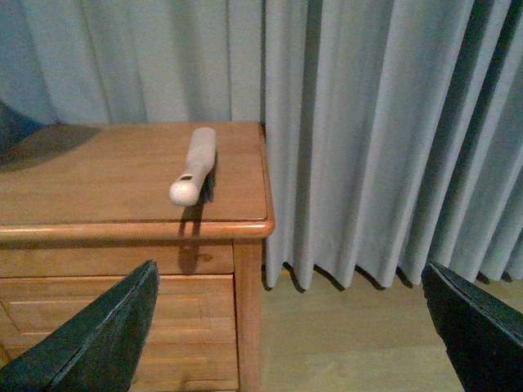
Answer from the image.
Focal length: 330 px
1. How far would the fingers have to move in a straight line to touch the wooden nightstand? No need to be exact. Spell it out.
forty centimetres
